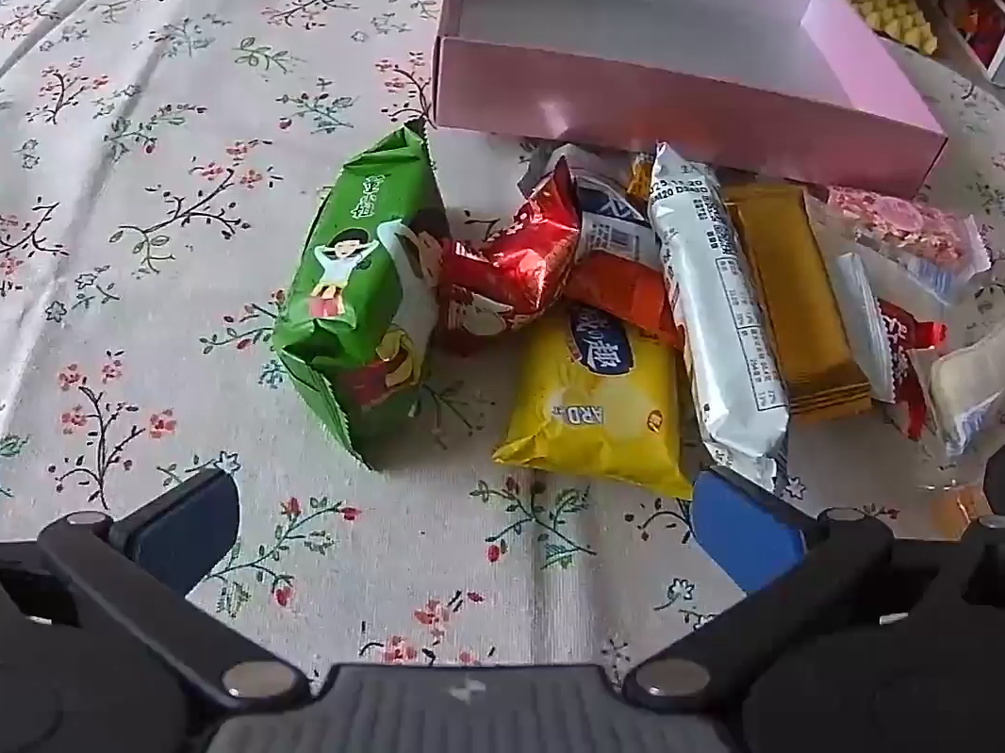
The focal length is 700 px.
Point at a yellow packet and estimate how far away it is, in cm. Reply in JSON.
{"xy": [599, 400], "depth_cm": 21.6}
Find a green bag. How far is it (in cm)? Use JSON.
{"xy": [357, 319], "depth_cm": 19.5}
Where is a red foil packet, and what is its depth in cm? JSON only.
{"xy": [499, 285], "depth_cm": 22.0}
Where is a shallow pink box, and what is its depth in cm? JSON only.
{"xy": [577, 29], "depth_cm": 38.2}
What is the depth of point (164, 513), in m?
0.104
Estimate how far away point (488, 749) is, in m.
0.051
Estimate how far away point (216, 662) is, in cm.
6.1
